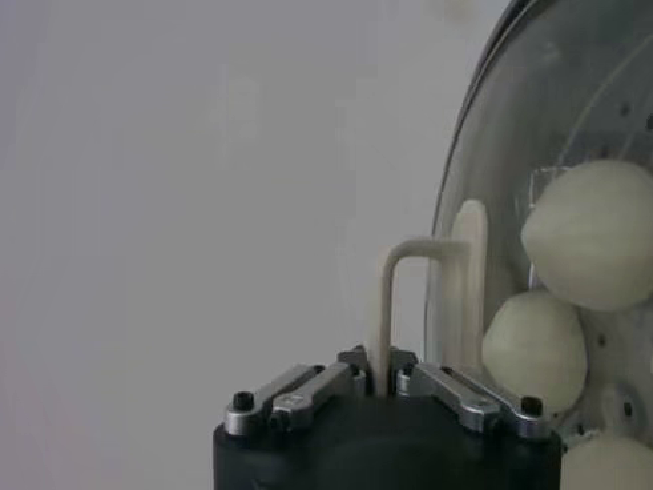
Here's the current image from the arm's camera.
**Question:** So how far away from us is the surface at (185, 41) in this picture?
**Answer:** The camera is 508 millimeters from the surface at (185, 41).

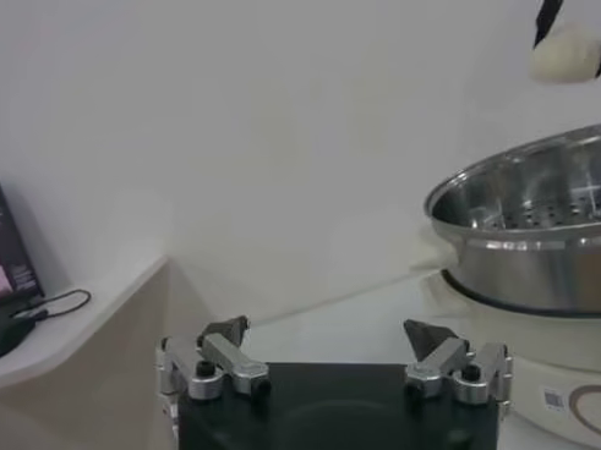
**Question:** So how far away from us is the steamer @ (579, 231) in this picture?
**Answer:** The camera is 264 millimeters from the steamer @ (579, 231).

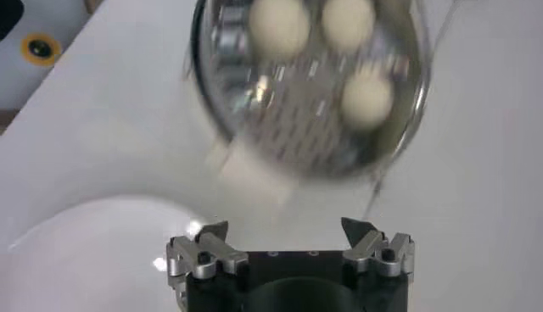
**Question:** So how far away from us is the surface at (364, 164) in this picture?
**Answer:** The camera is 349 millimeters from the surface at (364, 164).

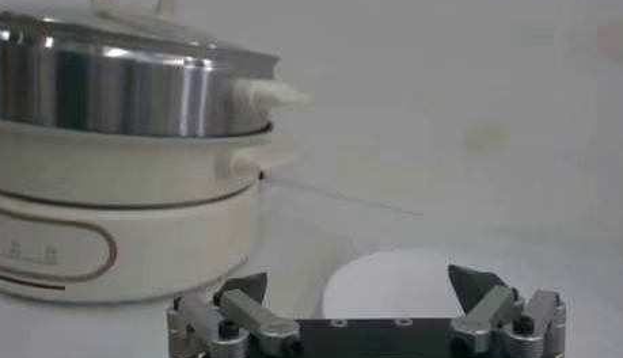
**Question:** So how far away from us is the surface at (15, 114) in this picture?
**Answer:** The camera is 331 millimeters from the surface at (15, 114).

